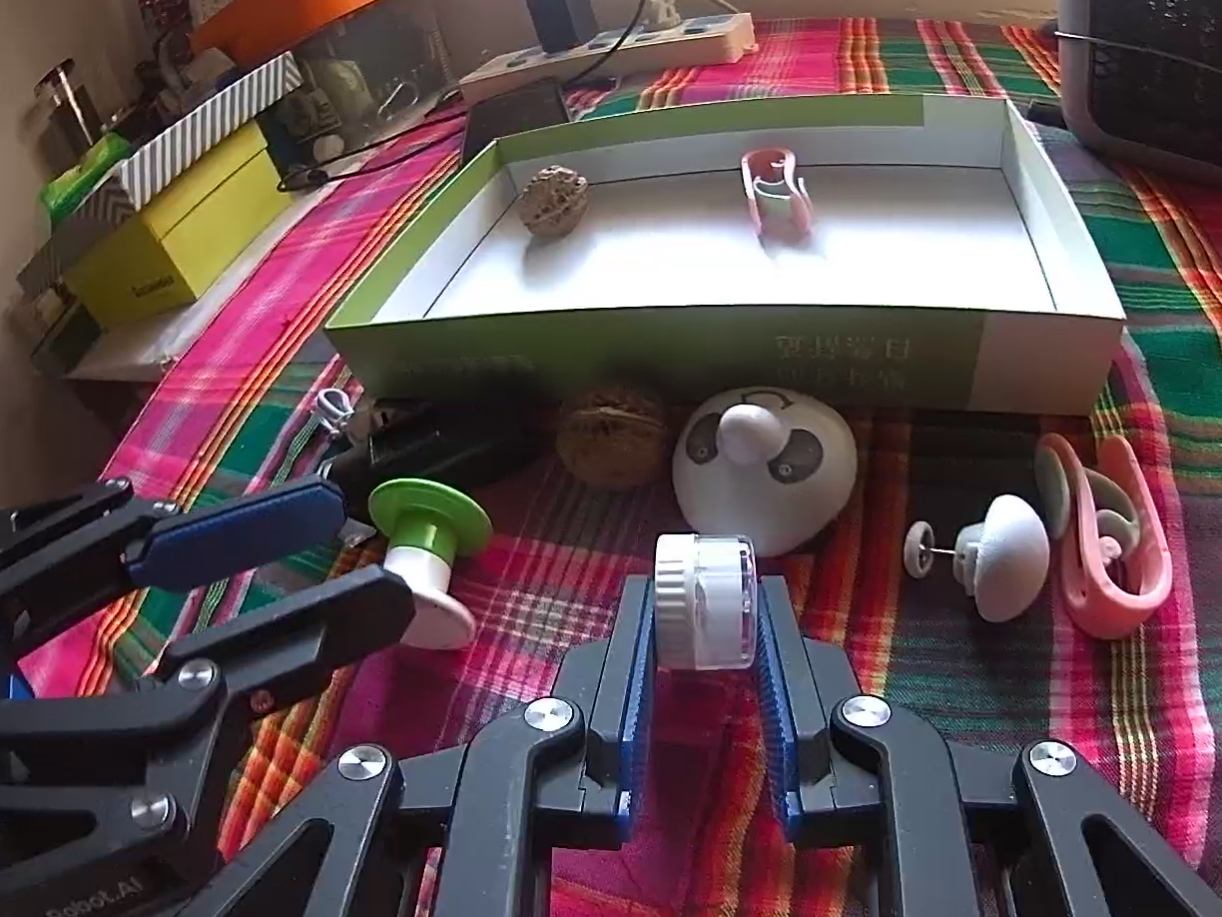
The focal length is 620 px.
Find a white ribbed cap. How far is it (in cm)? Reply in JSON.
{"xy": [705, 602], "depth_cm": 10.6}
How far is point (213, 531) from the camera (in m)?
0.110
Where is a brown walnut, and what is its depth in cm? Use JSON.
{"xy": [553, 201], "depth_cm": 23.6}
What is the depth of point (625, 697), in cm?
8.4
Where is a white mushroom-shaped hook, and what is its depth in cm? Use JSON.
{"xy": [997, 555], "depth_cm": 10.7}
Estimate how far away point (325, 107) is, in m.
0.465
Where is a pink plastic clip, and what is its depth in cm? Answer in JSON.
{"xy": [775, 193], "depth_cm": 21.9}
